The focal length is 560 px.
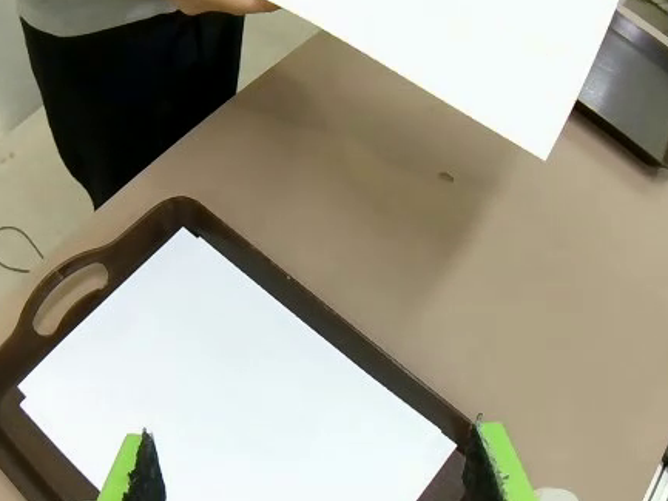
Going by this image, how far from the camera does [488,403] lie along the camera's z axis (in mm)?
473

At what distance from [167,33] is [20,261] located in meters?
1.063

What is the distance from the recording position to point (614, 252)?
0.573 m

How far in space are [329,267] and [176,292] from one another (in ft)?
0.464

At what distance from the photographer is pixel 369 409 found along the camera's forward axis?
45.3 centimetres

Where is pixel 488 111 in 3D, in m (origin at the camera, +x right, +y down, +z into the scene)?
(0.096, -0.086, 0.329)

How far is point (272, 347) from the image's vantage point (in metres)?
0.467

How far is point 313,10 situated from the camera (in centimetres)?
38.7

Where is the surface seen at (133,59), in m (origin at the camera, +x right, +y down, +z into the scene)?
(-0.248, -0.241, 0.638)

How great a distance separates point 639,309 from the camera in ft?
1.782

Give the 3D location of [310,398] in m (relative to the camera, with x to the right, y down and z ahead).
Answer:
(-0.018, 0.123, 0.450)

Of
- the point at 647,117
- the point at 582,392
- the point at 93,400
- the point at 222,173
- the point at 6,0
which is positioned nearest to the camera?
the point at 93,400

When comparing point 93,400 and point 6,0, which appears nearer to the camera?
point 93,400

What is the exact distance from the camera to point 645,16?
2.390m

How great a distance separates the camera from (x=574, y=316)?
527 mm

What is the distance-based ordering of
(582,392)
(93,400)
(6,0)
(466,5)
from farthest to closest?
(6,0), (582,392), (93,400), (466,5)

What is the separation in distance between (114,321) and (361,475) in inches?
9.76

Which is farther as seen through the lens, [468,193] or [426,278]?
[468,193]

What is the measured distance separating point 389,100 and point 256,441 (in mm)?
403

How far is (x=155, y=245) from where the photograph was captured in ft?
1.615

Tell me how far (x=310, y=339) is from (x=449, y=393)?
13.2 centimetres

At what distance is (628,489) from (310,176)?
446 millimetres

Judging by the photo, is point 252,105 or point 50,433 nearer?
point 50,433
